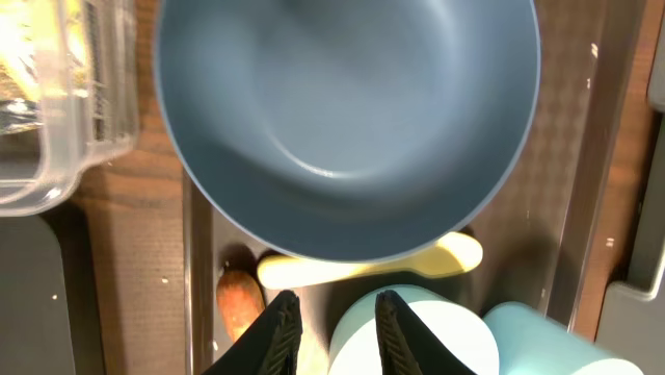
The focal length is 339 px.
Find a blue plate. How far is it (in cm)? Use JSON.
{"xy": [343, 116], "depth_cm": 22.0}
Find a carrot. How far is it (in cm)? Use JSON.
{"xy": [241, 297], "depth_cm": 20.5}
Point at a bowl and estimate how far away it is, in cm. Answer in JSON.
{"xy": [461, 335], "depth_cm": 22.1}
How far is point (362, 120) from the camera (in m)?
0.222
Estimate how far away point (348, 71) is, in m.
0.215
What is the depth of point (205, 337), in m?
0.232
